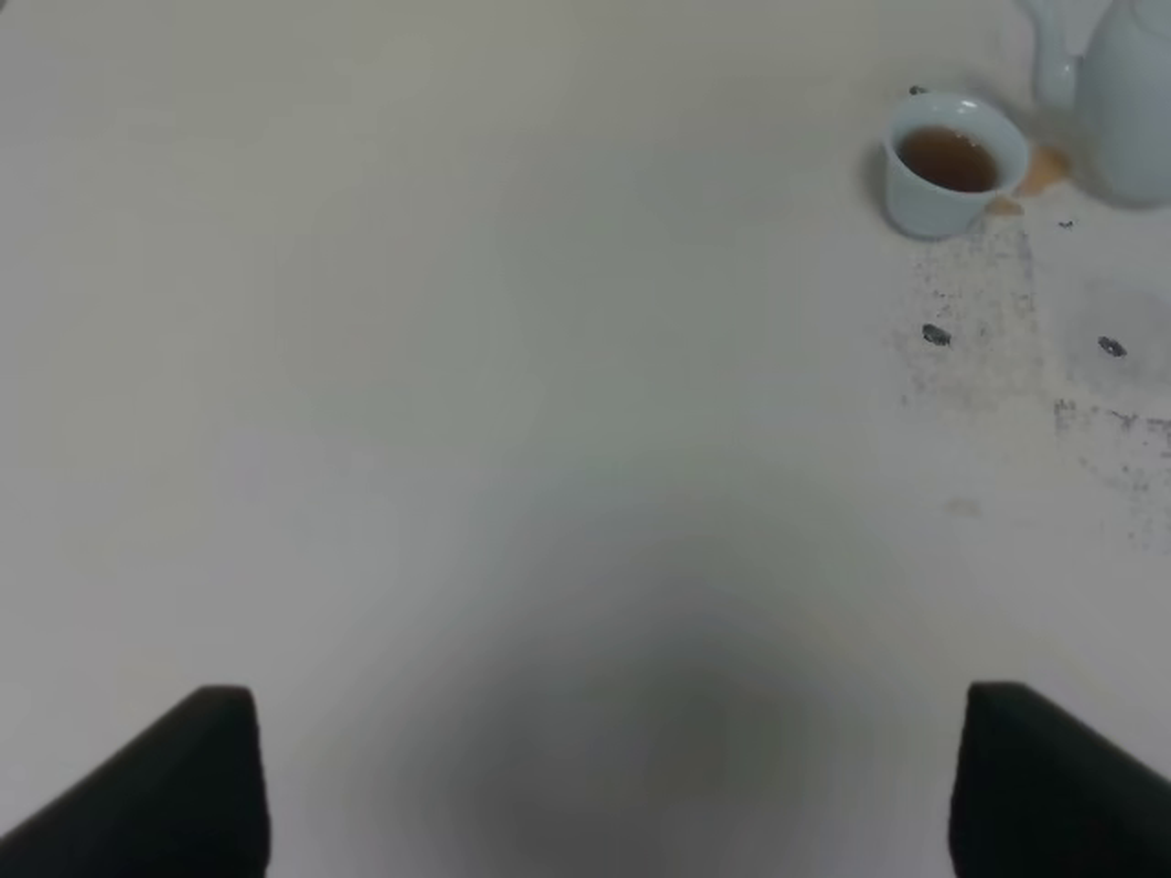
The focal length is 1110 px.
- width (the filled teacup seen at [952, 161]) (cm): 5.7
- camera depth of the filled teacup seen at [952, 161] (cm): 47.1
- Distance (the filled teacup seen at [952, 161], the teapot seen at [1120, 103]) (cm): 7.1
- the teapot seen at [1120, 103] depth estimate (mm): 464
